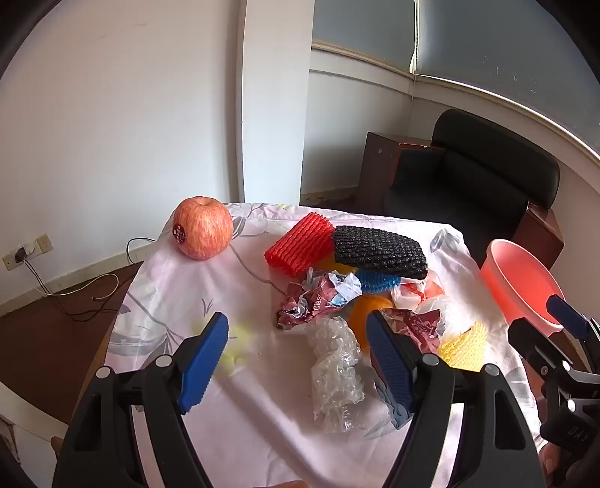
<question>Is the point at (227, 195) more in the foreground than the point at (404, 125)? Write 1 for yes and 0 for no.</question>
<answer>1</answer>
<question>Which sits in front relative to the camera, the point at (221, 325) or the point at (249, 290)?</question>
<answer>the point at (221, 325)</answer>
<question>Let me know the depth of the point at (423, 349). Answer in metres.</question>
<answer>about 0.143 meters</answer>
